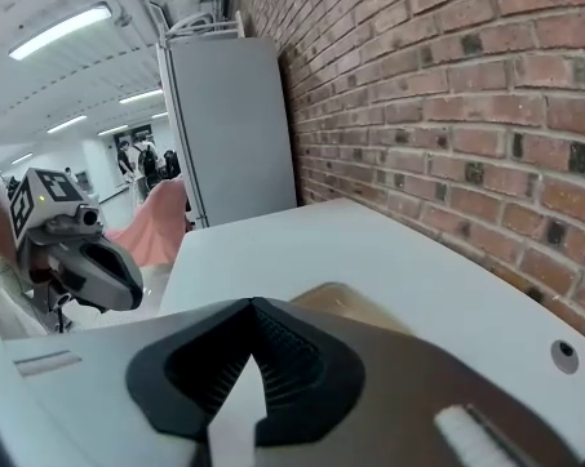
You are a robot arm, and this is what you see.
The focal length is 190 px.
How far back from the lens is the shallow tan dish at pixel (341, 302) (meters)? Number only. 0.282
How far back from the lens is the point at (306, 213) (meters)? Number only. 0.652
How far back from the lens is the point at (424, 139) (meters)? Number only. 0.382
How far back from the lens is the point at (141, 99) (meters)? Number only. 2.805
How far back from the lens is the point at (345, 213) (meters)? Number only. 0.624
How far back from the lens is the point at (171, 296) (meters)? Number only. 0.349
